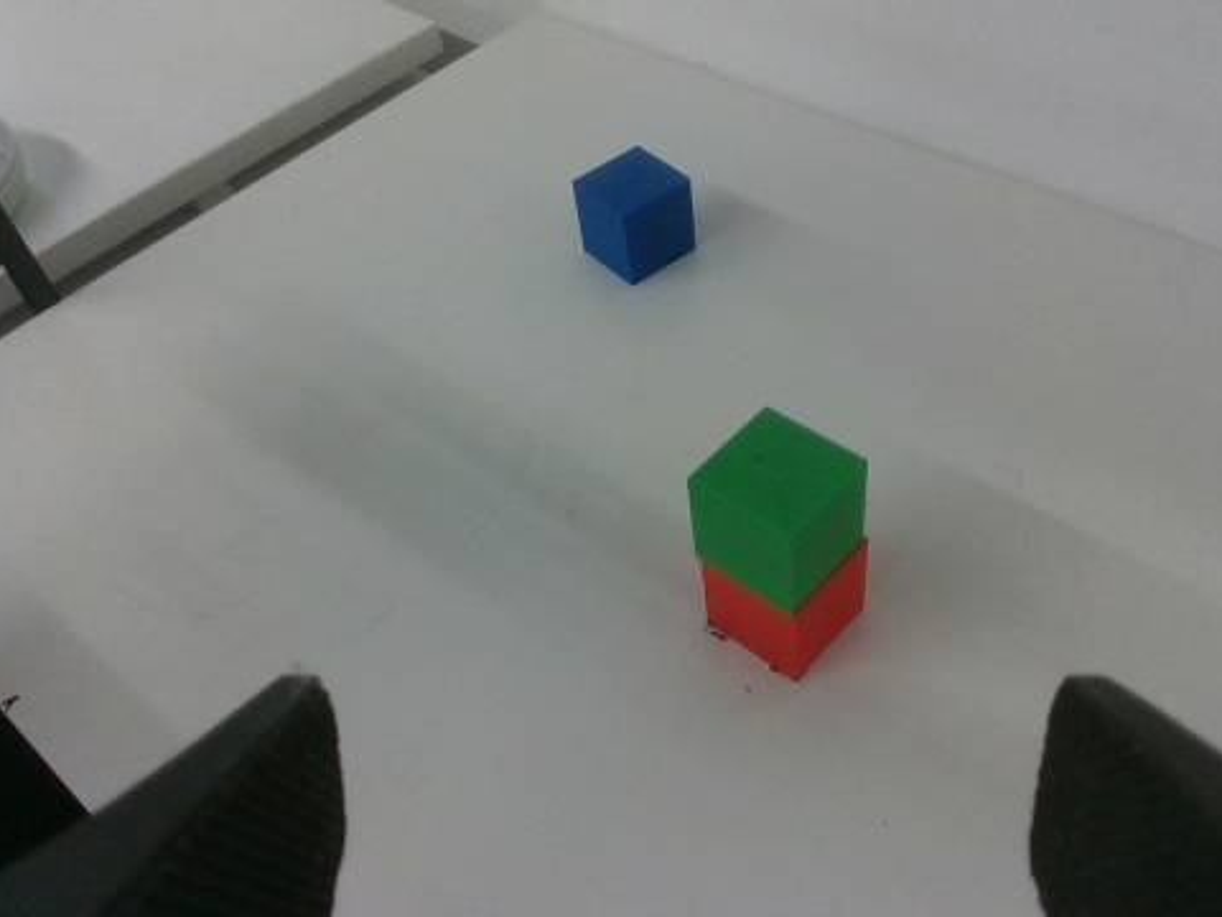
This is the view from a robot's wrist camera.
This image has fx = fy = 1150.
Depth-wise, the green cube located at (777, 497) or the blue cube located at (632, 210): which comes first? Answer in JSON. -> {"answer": "green cube"}
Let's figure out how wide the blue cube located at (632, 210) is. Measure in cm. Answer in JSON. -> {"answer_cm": 7.4}
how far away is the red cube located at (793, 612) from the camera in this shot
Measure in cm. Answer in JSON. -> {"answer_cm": 45.5}
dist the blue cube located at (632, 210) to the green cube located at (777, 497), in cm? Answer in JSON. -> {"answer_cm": 27.6}
